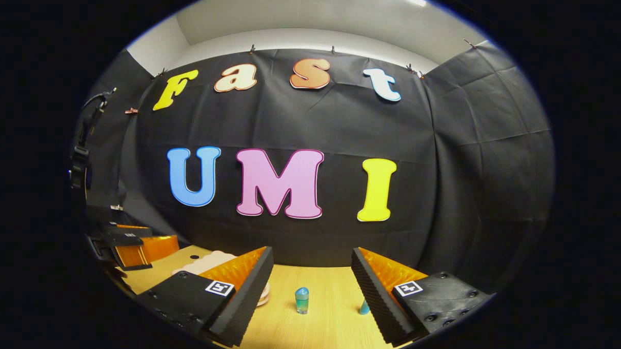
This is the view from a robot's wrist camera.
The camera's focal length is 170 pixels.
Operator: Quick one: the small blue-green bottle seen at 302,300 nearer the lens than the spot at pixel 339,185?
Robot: Yes
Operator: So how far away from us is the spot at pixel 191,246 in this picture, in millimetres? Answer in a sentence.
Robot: The distance from the camera to the spot at pixel 191,246 is 687mm.
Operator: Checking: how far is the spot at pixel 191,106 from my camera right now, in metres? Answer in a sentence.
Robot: Relative to the camera, the spot at pixel 191,106 sits at a depth of 0.593m.
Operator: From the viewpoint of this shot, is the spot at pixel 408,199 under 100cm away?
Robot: Yes
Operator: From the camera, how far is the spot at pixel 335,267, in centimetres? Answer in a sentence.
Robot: Seen from the camera, the spot at pixel 335,267 lies at a depth of 69.8cm.
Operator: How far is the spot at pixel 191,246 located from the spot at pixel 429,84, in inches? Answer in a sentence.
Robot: The Euclidean distance from the spot at pixel 191,246 to the spot at pixel 429,84 measures 77.2in.
